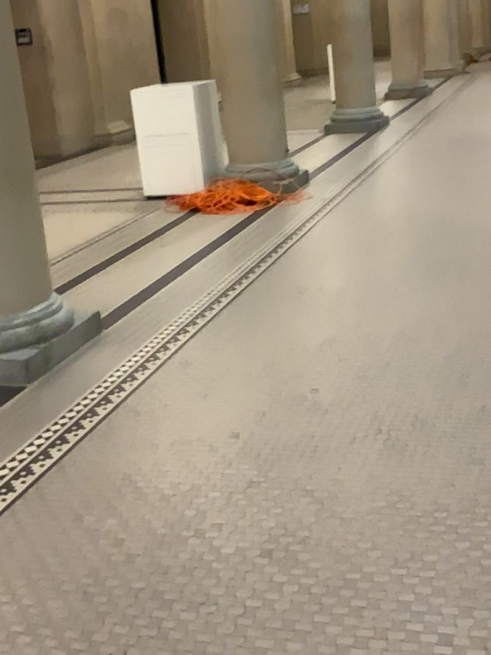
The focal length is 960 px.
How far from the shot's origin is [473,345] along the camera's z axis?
13.8 feet

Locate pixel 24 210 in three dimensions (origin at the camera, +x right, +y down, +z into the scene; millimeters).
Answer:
(-1055, -560, 4597)

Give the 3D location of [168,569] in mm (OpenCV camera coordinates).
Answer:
(-215, 679, 2808)

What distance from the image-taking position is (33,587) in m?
2.80

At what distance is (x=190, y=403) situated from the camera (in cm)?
395

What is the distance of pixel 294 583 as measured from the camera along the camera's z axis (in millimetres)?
2677

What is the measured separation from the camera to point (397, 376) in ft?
13.0

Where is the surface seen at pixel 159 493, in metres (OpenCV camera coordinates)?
(-0.28, 0.54, 3.25)

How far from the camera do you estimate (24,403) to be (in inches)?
163

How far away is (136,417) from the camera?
3.88 meters

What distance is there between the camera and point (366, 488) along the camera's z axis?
3.13 meters

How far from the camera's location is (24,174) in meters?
4.56
